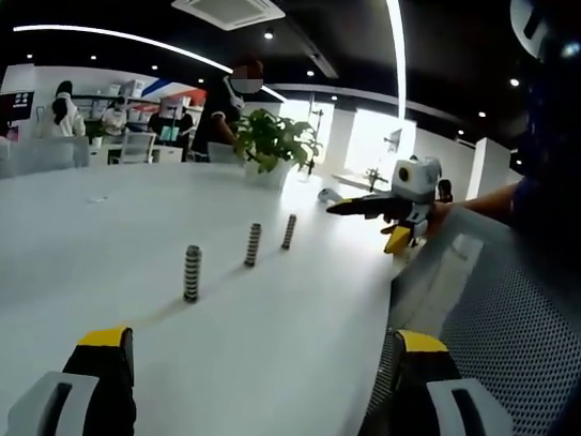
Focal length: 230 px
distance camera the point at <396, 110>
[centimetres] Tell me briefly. Relative to the camera, the point at <396, 110> sits at a depth of 432.4 cm.
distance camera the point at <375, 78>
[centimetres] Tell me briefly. Relative to the camera, the point at <375, 78> sits at a depth of 386.0 cm.
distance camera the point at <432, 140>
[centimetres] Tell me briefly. Relative to the camera, the point at <432, 140> sits at a depth of 410.3 cm.
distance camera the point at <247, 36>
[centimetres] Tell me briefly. Relative to the camera, the point at <247, 36> sits at a depth of 302.4 cm.
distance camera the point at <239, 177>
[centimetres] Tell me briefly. Relative to the camera, the point at <239, 177> sits at a depth of 108.9 cm.
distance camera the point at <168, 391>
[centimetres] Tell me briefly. Relative to the camera, the point at <168, 391> sits at a depth of 10.1 cm.
